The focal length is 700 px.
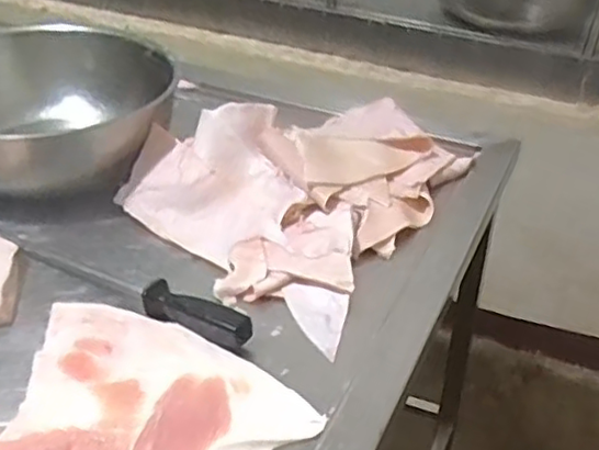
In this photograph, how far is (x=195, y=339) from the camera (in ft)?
2.395

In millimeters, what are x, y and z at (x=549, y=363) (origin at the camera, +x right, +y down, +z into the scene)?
(670, 369, 1774)

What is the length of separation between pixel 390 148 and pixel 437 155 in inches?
2.94

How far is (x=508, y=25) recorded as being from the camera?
1498 mm

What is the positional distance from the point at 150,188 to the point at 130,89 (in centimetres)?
24.9

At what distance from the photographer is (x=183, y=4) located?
173.9 cm

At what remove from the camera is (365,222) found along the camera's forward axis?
88.2cm

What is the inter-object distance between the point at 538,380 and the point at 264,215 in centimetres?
113.1

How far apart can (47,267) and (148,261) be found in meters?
0.104

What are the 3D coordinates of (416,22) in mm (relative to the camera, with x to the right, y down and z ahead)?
(259, -437, 1564)

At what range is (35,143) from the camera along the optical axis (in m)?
0.887

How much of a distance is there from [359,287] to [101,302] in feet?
0.907

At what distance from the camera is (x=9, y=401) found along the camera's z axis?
0.675 m

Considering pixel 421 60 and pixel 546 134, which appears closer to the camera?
pixel 546 134

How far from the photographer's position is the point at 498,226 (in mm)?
1649

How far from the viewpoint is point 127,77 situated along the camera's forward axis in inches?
43.35

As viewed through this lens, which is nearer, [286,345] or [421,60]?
[286,345]

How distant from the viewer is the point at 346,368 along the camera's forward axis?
2.289 feet

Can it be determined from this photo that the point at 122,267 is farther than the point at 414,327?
Yes

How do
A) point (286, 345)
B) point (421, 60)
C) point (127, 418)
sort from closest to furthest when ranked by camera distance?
point (127, 418)
point (286, 345)
point (421, 60)

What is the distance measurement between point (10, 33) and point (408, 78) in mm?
816

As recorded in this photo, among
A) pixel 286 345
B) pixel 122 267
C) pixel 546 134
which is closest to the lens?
pixel 286 345

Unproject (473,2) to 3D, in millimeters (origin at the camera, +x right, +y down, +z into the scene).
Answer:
(370, -466, 1499)
